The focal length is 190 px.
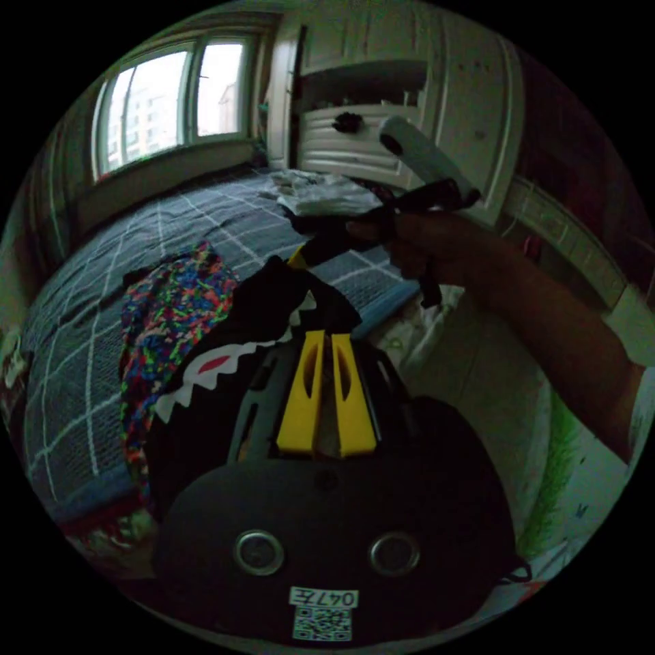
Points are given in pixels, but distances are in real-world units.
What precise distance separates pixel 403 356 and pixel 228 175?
2.14m

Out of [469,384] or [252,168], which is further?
[252,168]

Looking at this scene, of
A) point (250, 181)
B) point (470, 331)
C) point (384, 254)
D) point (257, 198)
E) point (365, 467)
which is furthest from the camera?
point (250, 181)

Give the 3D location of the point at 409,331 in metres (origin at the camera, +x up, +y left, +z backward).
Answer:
(0.002, -0.130, -0.298)

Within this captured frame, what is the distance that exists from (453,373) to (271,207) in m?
0.78

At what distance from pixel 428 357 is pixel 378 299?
0.425 ft

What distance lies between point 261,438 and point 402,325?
11.22 inches

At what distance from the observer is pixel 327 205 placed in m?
0.47

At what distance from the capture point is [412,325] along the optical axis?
1.011 ft

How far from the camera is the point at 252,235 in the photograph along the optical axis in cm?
46.1

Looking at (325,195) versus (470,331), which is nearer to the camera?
(470,331)

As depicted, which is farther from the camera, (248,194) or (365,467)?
(248,194)

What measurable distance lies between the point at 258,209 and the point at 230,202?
0.25 m

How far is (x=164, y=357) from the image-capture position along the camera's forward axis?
191mm

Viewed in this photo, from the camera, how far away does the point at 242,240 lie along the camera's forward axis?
441mm

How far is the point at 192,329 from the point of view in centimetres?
23.5

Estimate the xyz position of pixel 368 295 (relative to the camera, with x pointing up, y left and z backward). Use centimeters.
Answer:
(6.7, -6.9, -33.2)

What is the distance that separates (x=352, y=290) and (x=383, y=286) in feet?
0.22

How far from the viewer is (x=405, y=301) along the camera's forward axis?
0.33m

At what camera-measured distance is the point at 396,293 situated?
336 millimetres

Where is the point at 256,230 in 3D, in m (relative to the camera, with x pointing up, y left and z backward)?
(0.297, 0.212, -0.486)

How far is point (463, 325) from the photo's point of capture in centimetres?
34.5

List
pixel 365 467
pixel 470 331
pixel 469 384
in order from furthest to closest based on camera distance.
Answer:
pixel 470 331 → pixel 469 384 → pixel 365 467
